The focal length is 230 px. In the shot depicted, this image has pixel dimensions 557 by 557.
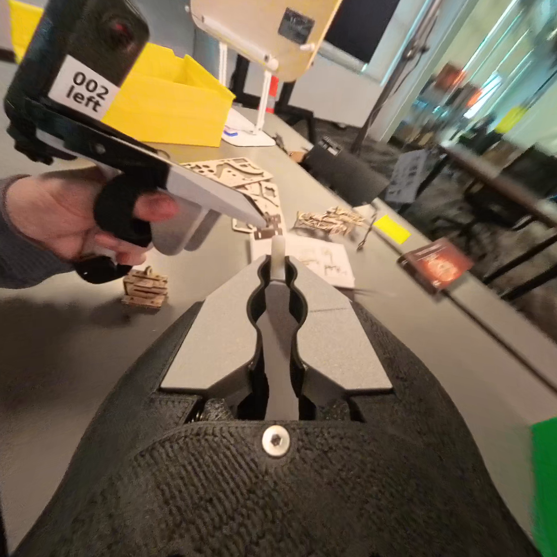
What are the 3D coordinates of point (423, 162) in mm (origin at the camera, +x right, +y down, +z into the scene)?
(1258, -1006, 2028)

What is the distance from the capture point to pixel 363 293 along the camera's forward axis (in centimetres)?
36.8

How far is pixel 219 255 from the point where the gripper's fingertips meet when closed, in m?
0.177

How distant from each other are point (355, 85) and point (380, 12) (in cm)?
261.6

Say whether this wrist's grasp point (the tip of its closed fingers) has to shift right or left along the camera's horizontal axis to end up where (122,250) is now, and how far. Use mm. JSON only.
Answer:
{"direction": "left", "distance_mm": 122}

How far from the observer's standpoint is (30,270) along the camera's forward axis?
172 millimetres

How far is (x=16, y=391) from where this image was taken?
16.3 cm

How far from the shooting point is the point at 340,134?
12.743ft

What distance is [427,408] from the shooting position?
0.195ft

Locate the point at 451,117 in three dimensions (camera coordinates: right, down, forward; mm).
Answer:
(3657, -3400, 4930)

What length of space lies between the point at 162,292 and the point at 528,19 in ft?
24.506

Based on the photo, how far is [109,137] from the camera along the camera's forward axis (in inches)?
4.92

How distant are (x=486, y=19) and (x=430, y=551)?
6.896 metres

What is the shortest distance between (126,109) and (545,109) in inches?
267.56

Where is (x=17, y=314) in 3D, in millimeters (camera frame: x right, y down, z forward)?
(-214, 30, 191)

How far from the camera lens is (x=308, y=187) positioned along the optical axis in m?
0.544

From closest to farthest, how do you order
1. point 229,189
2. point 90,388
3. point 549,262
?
point 229,189 → point 90,388 → point 549,262

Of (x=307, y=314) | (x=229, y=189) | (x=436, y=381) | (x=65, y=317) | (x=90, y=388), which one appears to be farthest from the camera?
(x=65, y=317)

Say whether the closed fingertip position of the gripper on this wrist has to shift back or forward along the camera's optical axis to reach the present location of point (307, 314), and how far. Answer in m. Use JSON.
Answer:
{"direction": "back", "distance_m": 0.064}

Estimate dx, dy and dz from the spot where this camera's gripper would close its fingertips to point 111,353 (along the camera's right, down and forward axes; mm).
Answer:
(-141, 77, 44)

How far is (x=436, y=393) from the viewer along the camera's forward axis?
0.063 metres

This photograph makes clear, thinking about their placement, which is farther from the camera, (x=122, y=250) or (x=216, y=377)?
(x=122, y=250)

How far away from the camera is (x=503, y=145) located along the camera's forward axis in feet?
14.377

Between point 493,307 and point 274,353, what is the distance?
51.8 centimetres

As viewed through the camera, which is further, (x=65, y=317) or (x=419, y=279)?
(x=419, y=279)

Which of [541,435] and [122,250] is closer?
[122,250]

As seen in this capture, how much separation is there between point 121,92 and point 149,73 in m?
0.226
